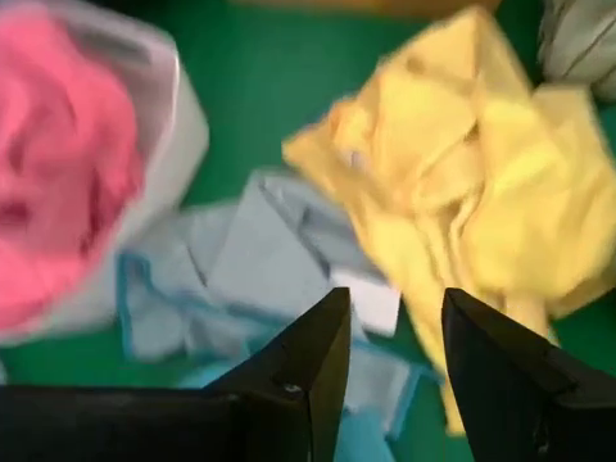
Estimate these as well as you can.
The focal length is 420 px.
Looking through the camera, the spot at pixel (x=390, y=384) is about 25.8 cm away.
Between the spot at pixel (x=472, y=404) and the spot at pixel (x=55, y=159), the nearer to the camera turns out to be the spot at pixel (x=472, y=404).
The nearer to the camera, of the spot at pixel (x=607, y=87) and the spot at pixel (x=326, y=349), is the spot at pixel (x=326, y=349).
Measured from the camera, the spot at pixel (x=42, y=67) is 26.8 cm away.
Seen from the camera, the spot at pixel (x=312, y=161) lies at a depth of 29.0 cm.
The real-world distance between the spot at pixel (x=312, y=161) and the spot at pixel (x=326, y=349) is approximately 23.0 cm.
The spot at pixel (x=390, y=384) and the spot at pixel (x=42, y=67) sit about 29.1 cm from each other.
